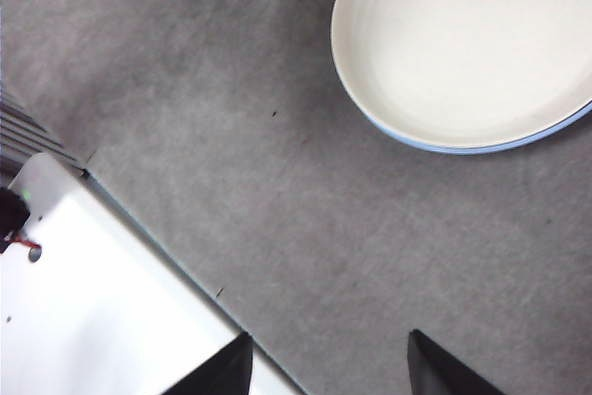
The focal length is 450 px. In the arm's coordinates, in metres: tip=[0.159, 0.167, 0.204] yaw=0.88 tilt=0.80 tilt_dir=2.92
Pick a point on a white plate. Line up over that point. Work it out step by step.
White plate: pixel (454, 75)
Spot straight below the gripper: (451, 374)
Gap right in the picture ≈ 0.021 m
Gap up in the picture ≈ 0.204 m
Picture right, in the arm's axes = (cos(yaw), sin(yaw)) = (cos(0.88), sin(0.88)) = (0.637, 0.771)
Picture up, in the arm's axes = (-sin(yaw), cos(yaw)) = (-0.771, 0.637)
Move = gap right × picture right + gap up × picture up = 0.021 × (0.637, 0.771) + 0.204 × (-0.771, 0.637) = (-0.144, 0.146) m
Target = tip + move = (0.159, 0.167) + (-0.144, 0.146) = (0.015, 0.313) m
Length of the move = √((-0.144)² + 0.146²) = 0.205 m
Lined up already (within 0.02 m)? 0.205 ≥ 0.02, so no
